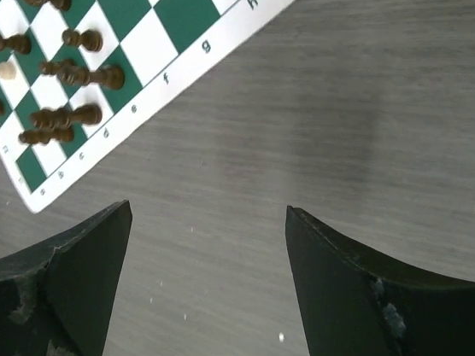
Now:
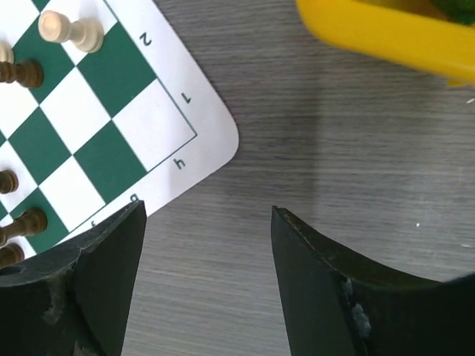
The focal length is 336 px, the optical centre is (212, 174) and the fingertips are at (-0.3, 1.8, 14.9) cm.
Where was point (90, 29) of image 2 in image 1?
out of view
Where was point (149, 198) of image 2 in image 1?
[220, 43]
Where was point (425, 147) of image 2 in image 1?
out of view
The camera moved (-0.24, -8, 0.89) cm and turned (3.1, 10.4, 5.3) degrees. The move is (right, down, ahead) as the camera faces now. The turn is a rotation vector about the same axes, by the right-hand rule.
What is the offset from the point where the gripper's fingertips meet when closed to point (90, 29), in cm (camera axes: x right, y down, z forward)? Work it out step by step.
Same point in image 1: out of view, so can't triangulate
Depth ≈ 17.2 cm
Right of the camera = (x - centre x) × depth / focal length = (90 - 212) × 17.2 / 336 = -6.2 cm
Down from the camera = (y - centre y) × depth / focal length = (29 - 174) × 17.2 / 336 = -7.4 cm
Offset = (right, down, depth) - fingertips = (-6.2, -7.4, 17.2) - (-0.3, 1.8, 14.9) = (-5.9, -9.2, 2.3) cm
Between the fingers? no
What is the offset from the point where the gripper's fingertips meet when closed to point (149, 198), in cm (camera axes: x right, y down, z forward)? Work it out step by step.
Same point in image 1: (220, 43)
Lens distortion: small
With the camera's turn undone = (220, 43) rotated by (-3.1, -10.4, -5.3) degrees = (148, 64)
Parallax in y = 64 - 198 = -134 px
Pixels from centre = 64 - 174 = -110 px
Depth = (focal length × move down - pixels from centre × move ahead) / parallax = (336 × (-8) - (-110) × 0.89) / (-134) = (-2688 - (-97.9)) / (-134) = -2590.1 / (-134) = 19.3 cm
Right of the camera = (x - centre x) × depth / focal length = (149 - 212) × 19.3 / 336 = -3.6 cm
Down from the camera = (y - centre y) × depth / focal length = (198 - 174) × 19.3 / 336 = 1.4 cm
Offset = (right, down, depth) - fingertips = (-3.6, 1.4, 19.3) - (-0.3, 1.8, 14.9) = (-3.3, -0.4, 4.4) cm
Between the fingers? no
